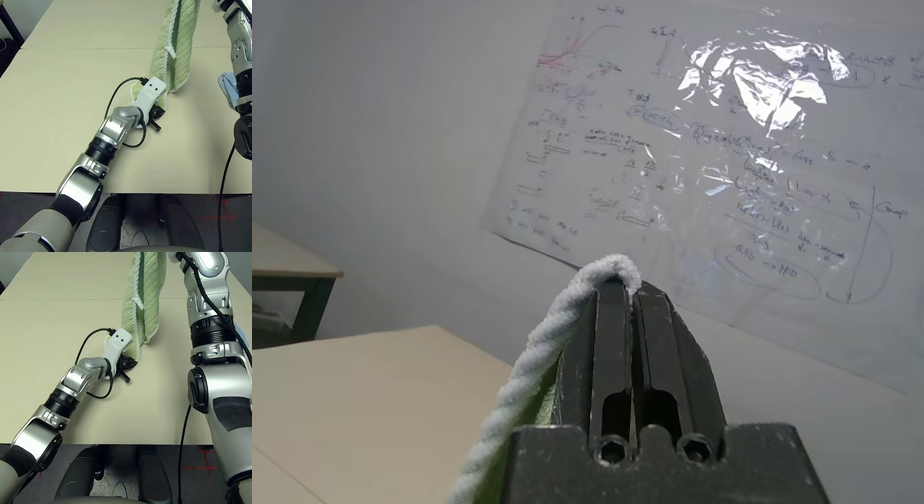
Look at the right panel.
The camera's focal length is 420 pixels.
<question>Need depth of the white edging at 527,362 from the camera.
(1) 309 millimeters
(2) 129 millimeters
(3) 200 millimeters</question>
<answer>(2) 129 millimeters</answer>
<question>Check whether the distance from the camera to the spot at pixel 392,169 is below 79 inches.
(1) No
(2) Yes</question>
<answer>(2) Yes</answer>
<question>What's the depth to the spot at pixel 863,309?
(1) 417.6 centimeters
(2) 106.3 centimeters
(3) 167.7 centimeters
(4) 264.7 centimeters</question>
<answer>(2) 106.3 centimeters</answer>
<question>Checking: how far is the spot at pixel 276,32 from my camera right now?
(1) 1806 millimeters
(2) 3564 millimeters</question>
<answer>(1) 1806 millimeters</answer>
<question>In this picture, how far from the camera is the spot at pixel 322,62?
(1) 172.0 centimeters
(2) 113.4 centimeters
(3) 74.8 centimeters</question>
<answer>(1) 172.0 centimeters</answer>
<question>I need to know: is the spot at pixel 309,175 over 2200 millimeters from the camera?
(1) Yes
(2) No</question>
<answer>(2) No</answer>
